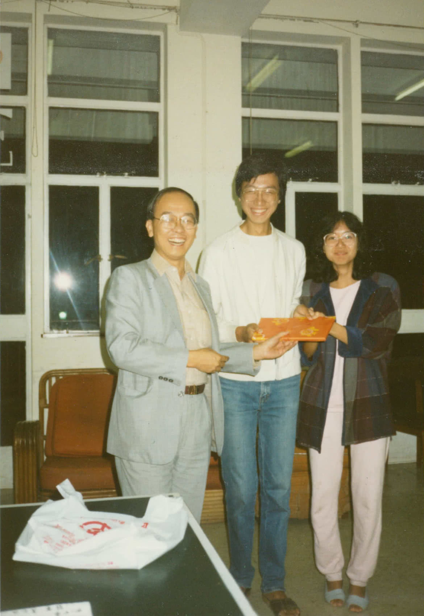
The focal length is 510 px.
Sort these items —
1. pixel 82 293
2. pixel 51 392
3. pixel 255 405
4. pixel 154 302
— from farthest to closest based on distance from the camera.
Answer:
pixel 82 293 → pixel 51 392 → pixel 255 405 → pixel 154 302

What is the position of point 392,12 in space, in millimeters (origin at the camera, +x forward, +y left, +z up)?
(4668, -1654, 2704)

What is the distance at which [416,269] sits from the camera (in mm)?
5020

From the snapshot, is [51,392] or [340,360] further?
[51,392]

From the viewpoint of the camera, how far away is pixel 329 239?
233cm

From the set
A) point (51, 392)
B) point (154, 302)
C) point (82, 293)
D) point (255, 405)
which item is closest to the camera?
point (154, 302)

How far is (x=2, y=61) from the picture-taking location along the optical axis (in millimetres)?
4172

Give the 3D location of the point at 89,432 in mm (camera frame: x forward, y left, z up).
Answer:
(3490, 840, -848)

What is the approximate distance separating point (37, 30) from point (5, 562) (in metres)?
4.31

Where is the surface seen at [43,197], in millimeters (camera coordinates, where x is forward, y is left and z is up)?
(4223, 1394, 912)

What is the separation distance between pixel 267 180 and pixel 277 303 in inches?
21.2

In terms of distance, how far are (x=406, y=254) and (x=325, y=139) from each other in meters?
1.38

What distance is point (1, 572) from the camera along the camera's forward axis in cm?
92

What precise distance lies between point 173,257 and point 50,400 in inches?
83.8

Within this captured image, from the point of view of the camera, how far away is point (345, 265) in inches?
92.0

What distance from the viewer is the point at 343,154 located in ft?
15.9

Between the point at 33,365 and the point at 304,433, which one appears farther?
the point at 33,365

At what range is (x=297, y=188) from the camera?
4852 millimetres

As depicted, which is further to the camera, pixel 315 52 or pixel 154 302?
pixel 315 52

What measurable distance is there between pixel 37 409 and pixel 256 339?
9.23 ft

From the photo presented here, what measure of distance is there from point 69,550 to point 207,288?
1.26 meters

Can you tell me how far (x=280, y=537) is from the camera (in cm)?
225

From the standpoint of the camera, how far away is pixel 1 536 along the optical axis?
41.8 inches
